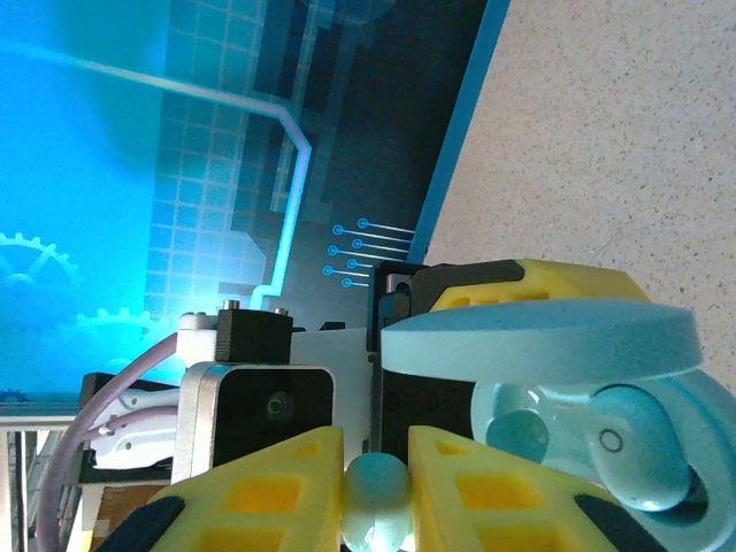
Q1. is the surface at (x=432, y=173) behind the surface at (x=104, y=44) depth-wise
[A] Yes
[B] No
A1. [A] Yes

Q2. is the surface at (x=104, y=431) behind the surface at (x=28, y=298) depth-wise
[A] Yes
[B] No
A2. [B] No

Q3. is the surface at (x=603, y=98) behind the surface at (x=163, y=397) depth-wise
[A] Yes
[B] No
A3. [A] Yes

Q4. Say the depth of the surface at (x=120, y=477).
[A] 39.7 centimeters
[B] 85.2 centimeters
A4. [A] 39.7 centimeters

